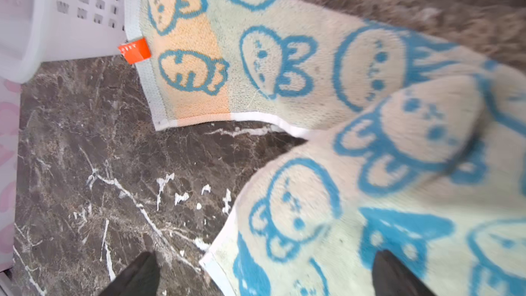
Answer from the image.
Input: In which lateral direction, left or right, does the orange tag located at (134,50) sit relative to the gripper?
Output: left
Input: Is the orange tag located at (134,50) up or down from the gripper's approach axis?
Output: up
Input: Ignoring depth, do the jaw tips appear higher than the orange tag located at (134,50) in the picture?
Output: no
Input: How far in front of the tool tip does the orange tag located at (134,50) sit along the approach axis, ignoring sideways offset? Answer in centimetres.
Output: ~15.0 cm
